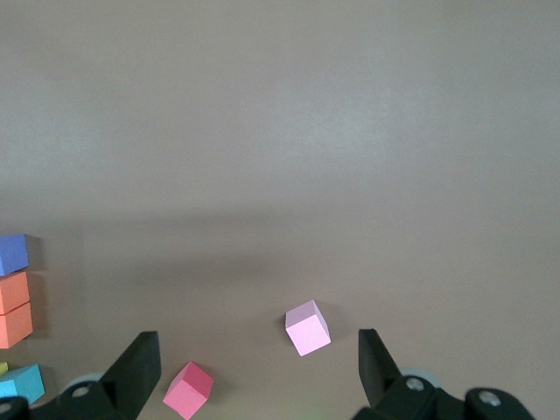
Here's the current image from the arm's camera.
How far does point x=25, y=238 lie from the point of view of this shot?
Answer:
The depth is 63.2 centimetres.
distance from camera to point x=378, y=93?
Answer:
The camera is 59.3 centimetres from point x=378, y=93.
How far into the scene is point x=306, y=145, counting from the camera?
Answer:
Its depth is about 60.6 centimetres.
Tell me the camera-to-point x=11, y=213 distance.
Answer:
Roughly 62.6 centimetres.
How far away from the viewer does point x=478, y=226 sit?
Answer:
62.3 centimetres, roughly.
